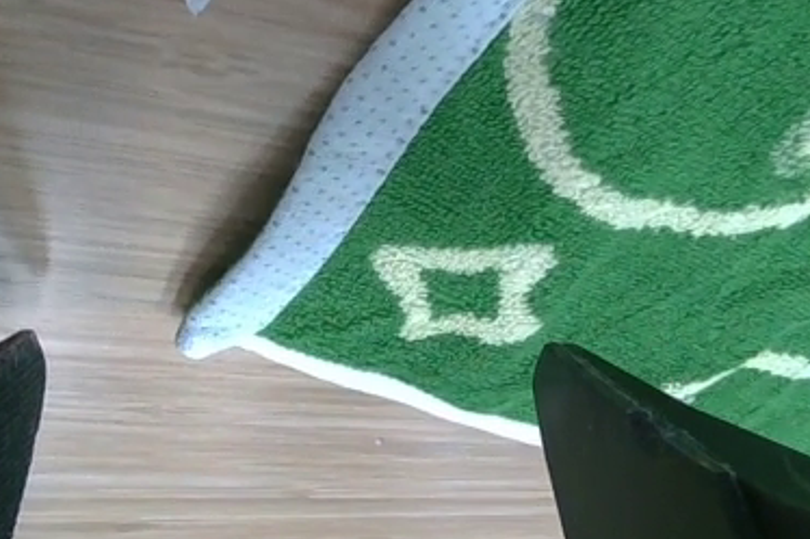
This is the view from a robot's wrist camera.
Prompt: Could you tell me how far to the left or right the green-and-cream towel at <676, 128> is from the fingers?
Response: right by 7.1 centimeters

Prompt: How far to go forward till I'm level with the green-and-cream towel at <676, 128>?
Response: around 3.6 centimeters

